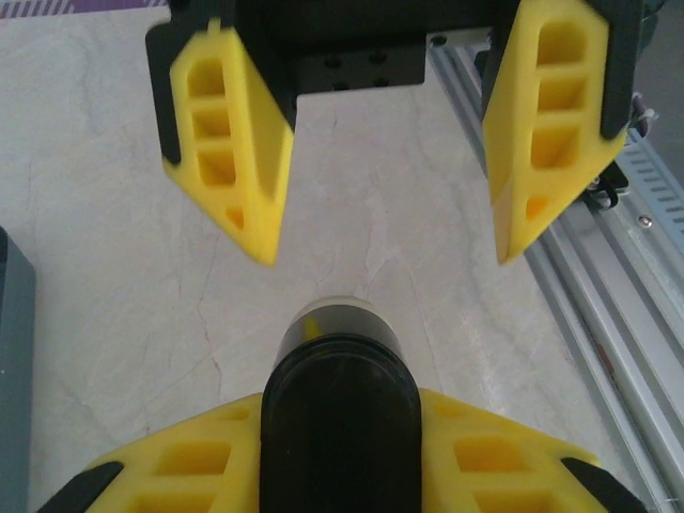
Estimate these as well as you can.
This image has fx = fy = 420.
1. Answer this for the image: the spot at (190, 299) closer to the camera than the spot at (234, 92)? Format: JSON
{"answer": false}
2. Which one is closer up, the spot at (457, 99) or the spot at (637, 400)? Format: JSON
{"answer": "spot at (637, 400)"}
3. Distance of the spot at (343, 243) from the lens? Answer in millimeters. Format: JSON
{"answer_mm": 328}
4. Where along the depth axis is the spot at (57, 125), counting from the camera? Answer in millimeters. Format: JSON
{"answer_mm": 391}
5. Quick one: depth of the spot at (558, 70)? Answer in millimeters. Format: JSON
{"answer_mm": 96}
